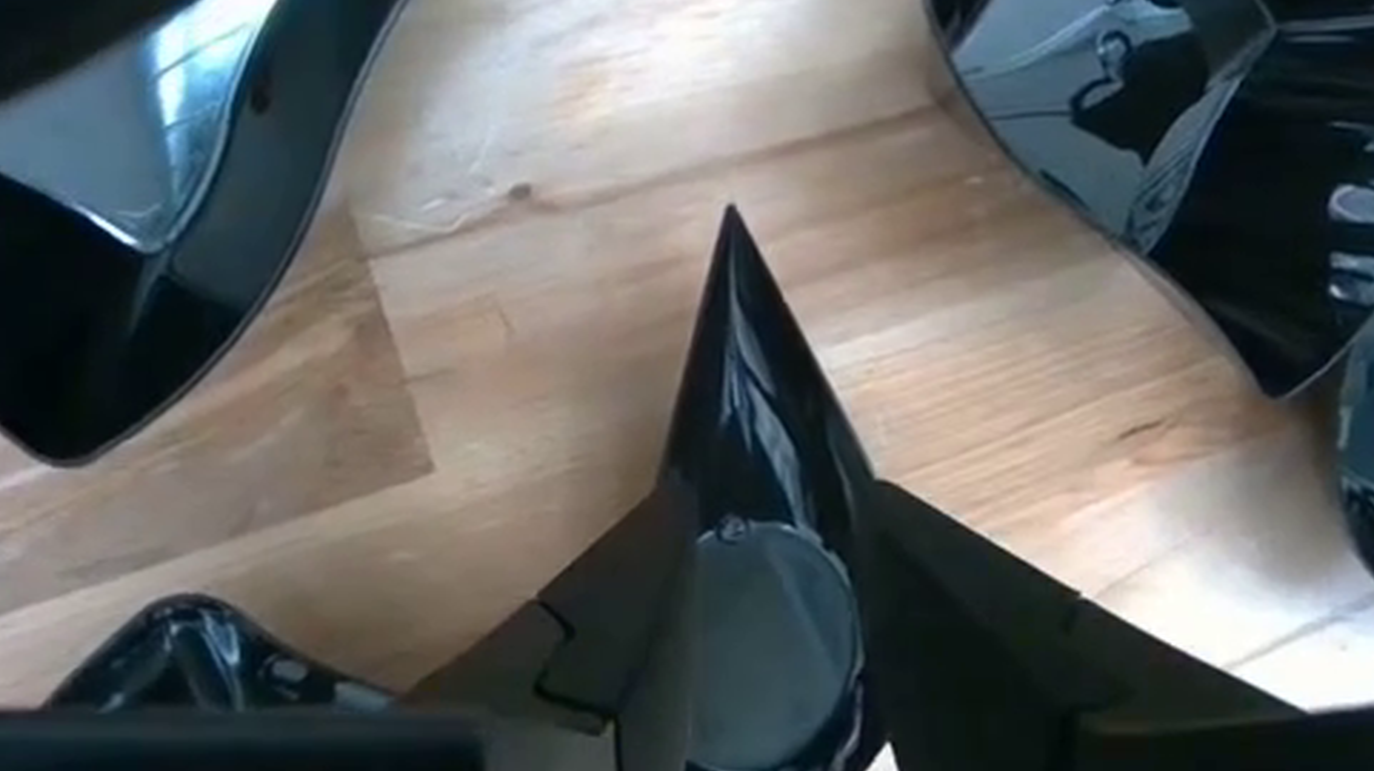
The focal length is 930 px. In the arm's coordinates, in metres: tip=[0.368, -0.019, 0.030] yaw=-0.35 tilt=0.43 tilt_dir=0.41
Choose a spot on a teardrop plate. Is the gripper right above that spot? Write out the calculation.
Teardrop plate: at (749, 475)
Spot straight below the gripper: (740, 510)
Offset right in the image ≈ 0.001 m
Offset up in the image ≈ 0.005 m
Image right, in the arm's axes = (cos(yaw), sin(yaw)) = (cos(-0.35), sin(-0.35)) = (0.939, -0.343)
Image up, in the arm's axes = (-sin(yaw), cos(yaw)) = (0.343, 0.939)
Move = offset right × image right + offset up × image up = 0.001 × (0.939, -0.343) + 0.005 × (0.343, 0.939) = (0.003, 0.004) m
New position = tip + move = (0.368, -0.019) + (0.003, 0.004) = (0.371, -0.015) m
Distance to move = √(0.003² + 0.004²) = 0.005 m
Lined up (within 0.02 m)? 0.005 < 0.02, so yes
